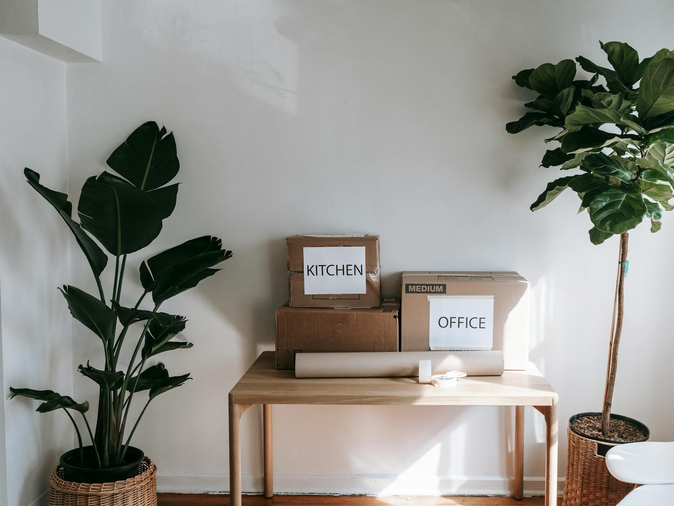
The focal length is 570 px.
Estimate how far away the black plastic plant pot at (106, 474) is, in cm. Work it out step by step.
Edges: (59, 464), (140, 464)
Real span ~ 32.4 cm
Span in pixels = 140 - 59 = 81 px
Depth = focal length * real span / span in pixels = 570 * 32.4 / 81 = 228.0 cm
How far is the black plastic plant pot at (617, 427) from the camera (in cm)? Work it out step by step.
Edges: (569, 422), (648, 434)
Real span ~ 33.0 cm
Span in pixels = sqrt((648 - 569)**2 + (434 - 422)**2) = 80 px
Depth = focal length * real span / span in pixels = 570 * 33.0 / 80 = 235.1 cm
